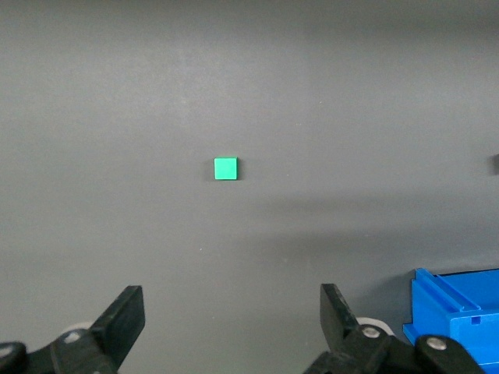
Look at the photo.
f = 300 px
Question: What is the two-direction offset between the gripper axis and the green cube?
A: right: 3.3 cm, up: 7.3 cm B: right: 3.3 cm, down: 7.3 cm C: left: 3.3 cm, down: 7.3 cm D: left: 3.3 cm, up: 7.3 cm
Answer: D

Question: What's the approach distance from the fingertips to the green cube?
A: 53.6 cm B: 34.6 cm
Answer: B

